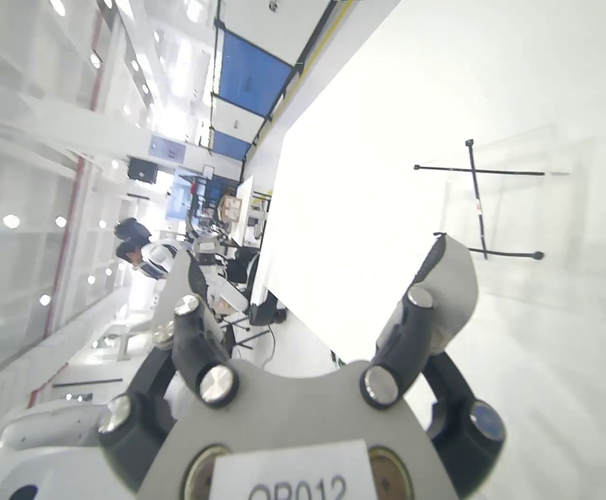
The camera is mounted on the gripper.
table (x, y)	[360, 142]
